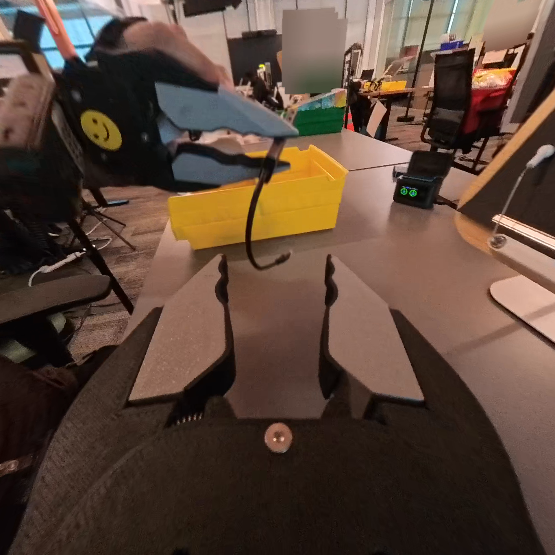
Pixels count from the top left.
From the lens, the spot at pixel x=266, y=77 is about 161.5 in away.
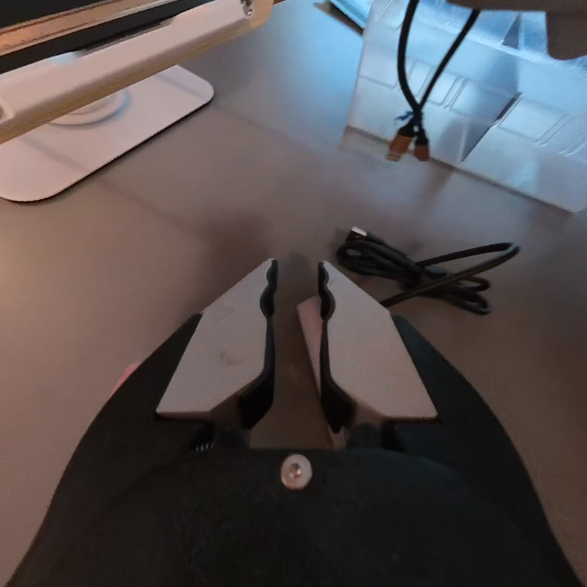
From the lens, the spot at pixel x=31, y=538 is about 5.3 in away.
